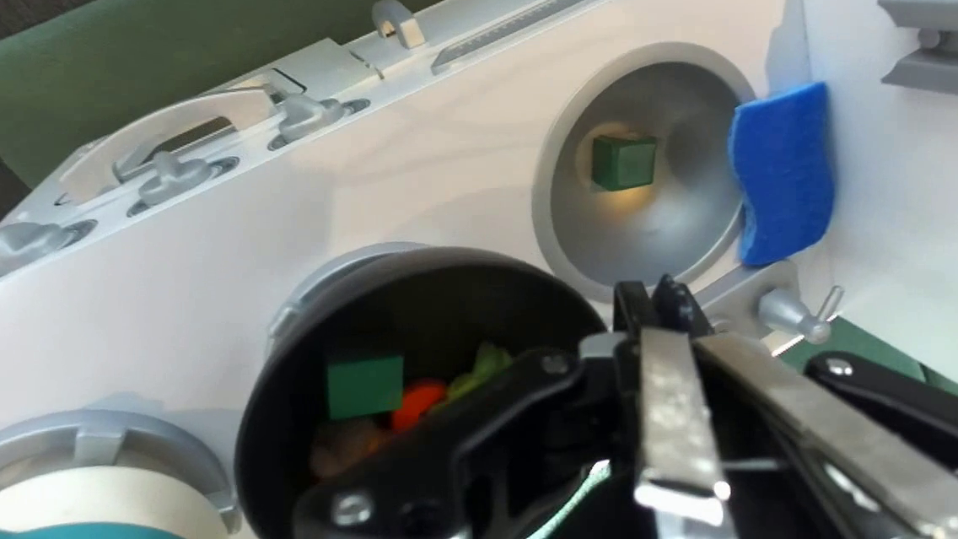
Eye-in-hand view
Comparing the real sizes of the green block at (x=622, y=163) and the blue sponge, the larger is the blue sponge.
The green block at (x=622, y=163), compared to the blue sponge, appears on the left side in the image.
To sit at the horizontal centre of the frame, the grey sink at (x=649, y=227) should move left.
